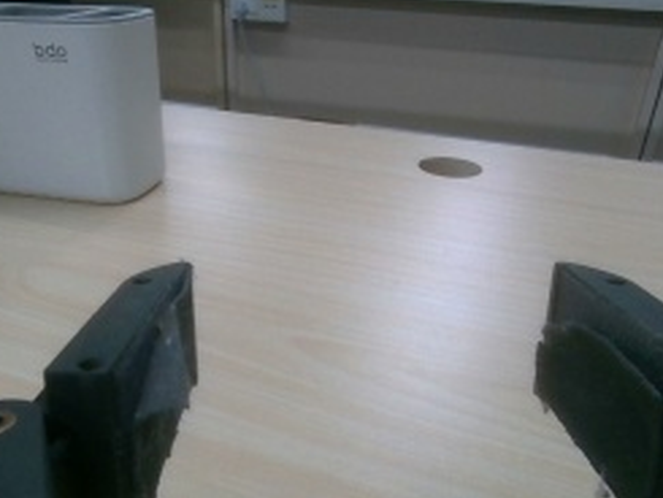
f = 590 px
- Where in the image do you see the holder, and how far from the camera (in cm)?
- 33,101, 35 cm
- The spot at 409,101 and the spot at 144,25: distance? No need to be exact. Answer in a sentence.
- The spot at 144,25 lies at a distance from the spot at 409,101 of about 138 cm.
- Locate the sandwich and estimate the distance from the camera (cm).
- I don't see the sandwich anywhere in the frame.
